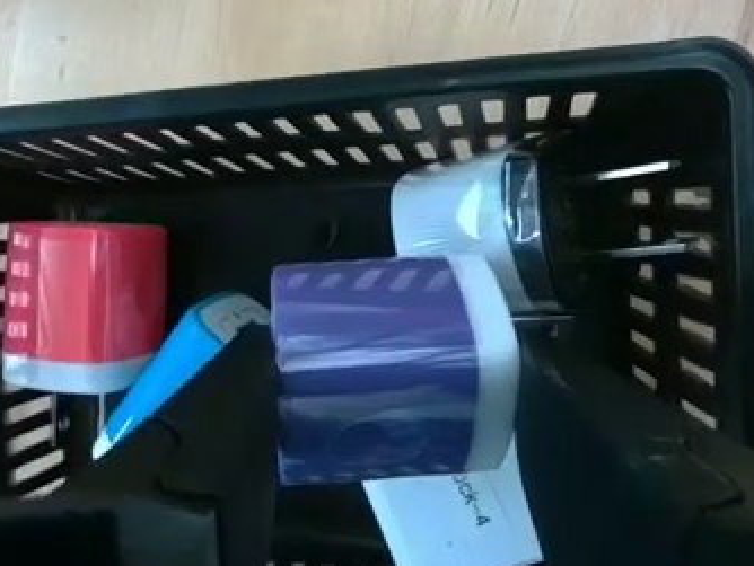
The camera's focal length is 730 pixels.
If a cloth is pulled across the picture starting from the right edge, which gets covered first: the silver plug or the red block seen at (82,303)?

the silver plug

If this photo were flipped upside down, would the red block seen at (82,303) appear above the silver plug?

yes

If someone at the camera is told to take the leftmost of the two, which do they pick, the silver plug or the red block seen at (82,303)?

the red block

